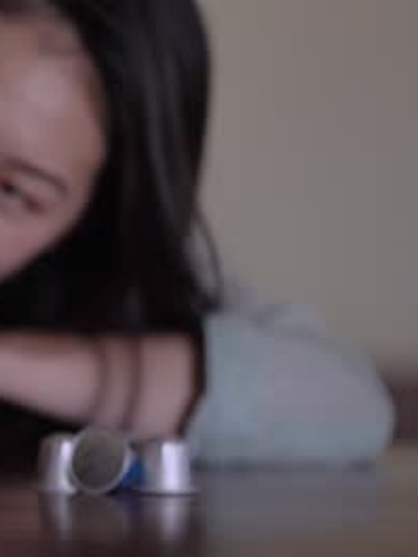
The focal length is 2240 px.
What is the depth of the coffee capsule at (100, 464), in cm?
109.2
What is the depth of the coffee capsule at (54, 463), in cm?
109.7
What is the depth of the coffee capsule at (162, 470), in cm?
108.9
